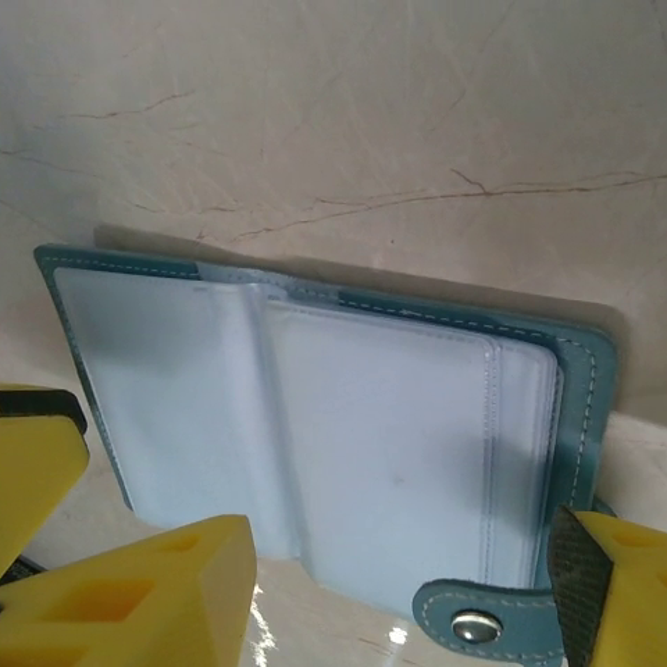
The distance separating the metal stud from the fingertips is 2.8cm.
